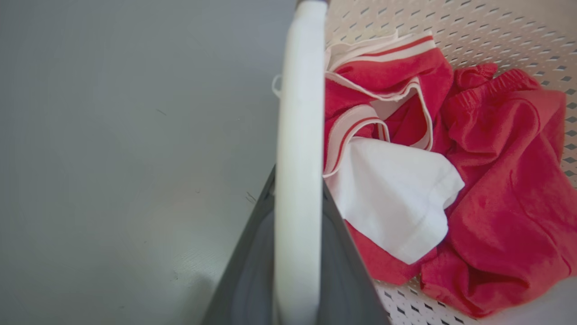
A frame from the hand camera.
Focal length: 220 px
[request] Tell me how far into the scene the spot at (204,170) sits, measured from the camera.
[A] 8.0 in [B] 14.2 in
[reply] A
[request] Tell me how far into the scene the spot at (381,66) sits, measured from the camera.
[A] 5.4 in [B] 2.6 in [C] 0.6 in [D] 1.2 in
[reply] A
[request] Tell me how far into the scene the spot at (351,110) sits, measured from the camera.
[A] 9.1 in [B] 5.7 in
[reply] B
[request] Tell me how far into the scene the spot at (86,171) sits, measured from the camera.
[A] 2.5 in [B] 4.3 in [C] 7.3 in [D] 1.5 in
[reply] C
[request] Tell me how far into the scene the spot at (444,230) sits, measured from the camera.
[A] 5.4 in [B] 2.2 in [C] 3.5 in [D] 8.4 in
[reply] A
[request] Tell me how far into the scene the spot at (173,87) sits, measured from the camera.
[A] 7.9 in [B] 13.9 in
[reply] A
